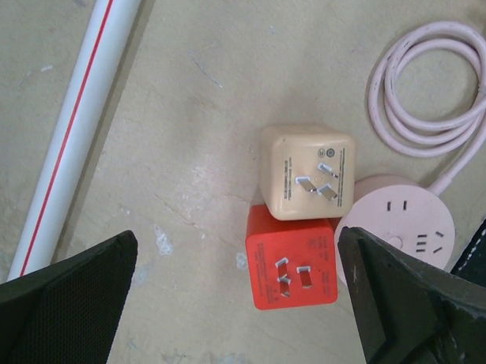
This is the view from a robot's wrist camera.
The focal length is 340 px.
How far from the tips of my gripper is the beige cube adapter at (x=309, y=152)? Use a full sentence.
The separation between the fingertips and the beige cube adapter at (x=309, y=152) measures 3.3 in.
